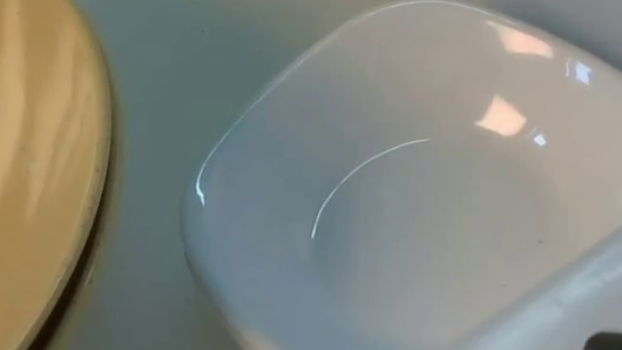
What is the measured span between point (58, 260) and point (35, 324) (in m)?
0.02

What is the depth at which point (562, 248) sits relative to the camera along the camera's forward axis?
12.08 inches

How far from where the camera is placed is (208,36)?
406mm

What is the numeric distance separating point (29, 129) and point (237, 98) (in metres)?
0.10

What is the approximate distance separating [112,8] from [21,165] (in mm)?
132

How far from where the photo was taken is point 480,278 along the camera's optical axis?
1.010 feet

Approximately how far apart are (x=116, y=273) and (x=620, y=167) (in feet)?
0.54

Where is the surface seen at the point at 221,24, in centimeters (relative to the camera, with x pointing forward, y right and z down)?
(40.9, -3.5, -5.9)

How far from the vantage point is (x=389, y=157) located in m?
0.34

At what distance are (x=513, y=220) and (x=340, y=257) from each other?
5.2 cm

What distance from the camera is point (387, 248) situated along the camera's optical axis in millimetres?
320

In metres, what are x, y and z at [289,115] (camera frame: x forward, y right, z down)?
(0.336, -0.007, -0.019)

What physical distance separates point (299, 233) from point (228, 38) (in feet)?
0.37

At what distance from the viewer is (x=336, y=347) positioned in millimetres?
294

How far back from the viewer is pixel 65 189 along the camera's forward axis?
0.899 feet

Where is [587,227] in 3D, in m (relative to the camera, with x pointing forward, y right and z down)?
(0.306, 0.079, 0.015)

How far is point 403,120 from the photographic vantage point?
340 millimetres

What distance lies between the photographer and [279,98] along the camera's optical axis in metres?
0.34
